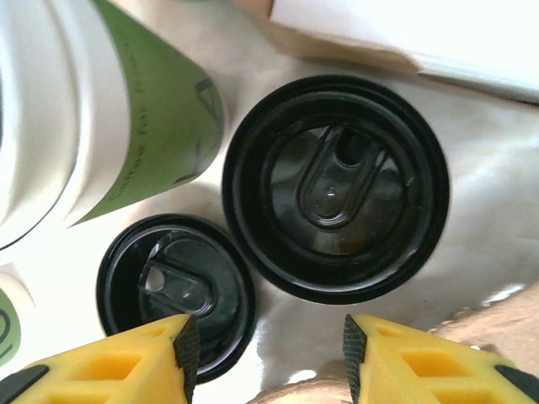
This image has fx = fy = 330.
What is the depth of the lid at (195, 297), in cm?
17.6
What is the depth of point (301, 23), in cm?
15.3
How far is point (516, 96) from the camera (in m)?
0.136
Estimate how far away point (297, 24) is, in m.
0.153
